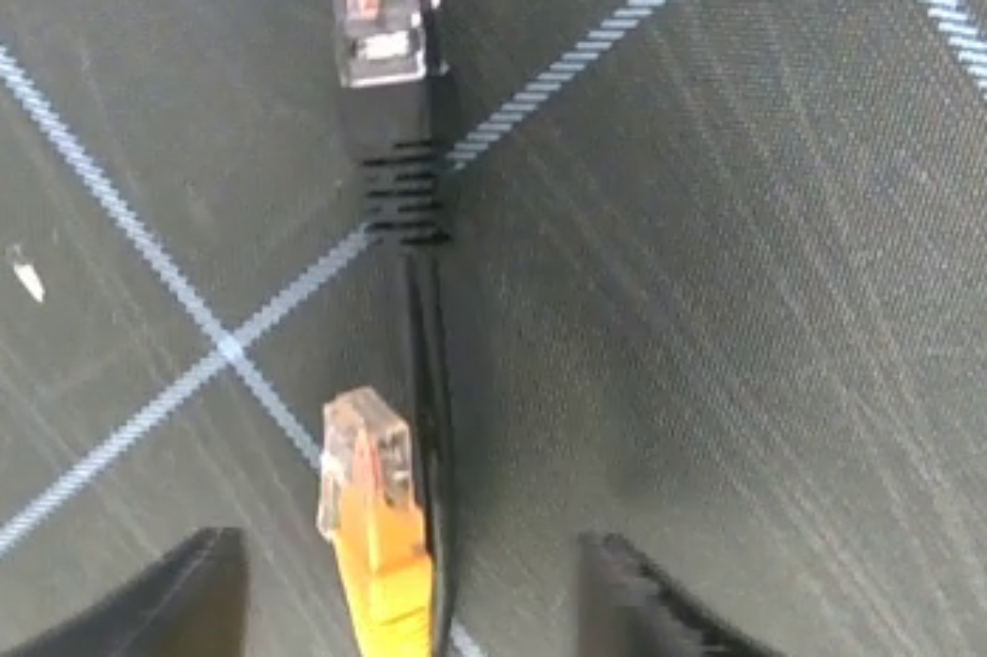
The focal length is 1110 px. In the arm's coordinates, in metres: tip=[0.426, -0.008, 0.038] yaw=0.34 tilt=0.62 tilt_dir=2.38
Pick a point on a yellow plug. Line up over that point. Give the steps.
Yellow plug: pixel (373, 517)
Where the gripper would land: (403, 557)
Error right in the picture ≈ -0.001 m
Error up in the picture ≈ 0.008 m
Picture right, in the arm's axes = (cos(yaw), sin(yaw)) = (cos(0.34), sin(0.34)) = (0.943, 0.333)
Picture up, in the arm's axes = (-sin(yaw), cos(yaw)) = (-0.333, 0.943)
Move = error right * picture right + error up * picture up = -0.001 * (0.943, 0.333) + 0.008 * (-0.333, 0.943) = (-0.004, 0.007) m
New position = tip + move = (0.426, -0.008) + (-0.004, 0.007) = (0.422, -0.001) m
Length of the move = sqrt((-0.004)^2 + 0.007^2) = 0.008 m
Lined up before the move (within 0.02 m)? 0.008 < 0.02, so yes
